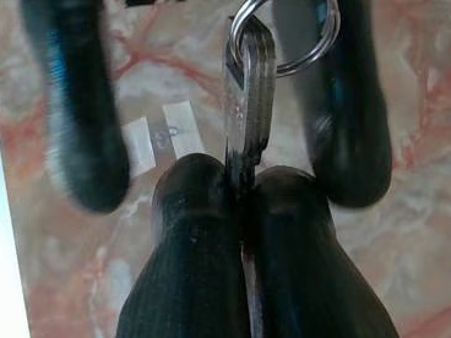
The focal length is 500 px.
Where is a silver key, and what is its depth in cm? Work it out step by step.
Pixel: (249, 83)
Edges: (250, 18), (250, 189)
Size in the image = 189 − 18 = 171 px
True size ≈ 3.1 cm
Distance from the camera = focal length × true size ÷ size in the image = 500 × 3.1 ÷ 171 = 9.1 cm
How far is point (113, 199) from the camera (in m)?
0.101
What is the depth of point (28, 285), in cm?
58.6
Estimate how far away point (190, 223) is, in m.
0.077
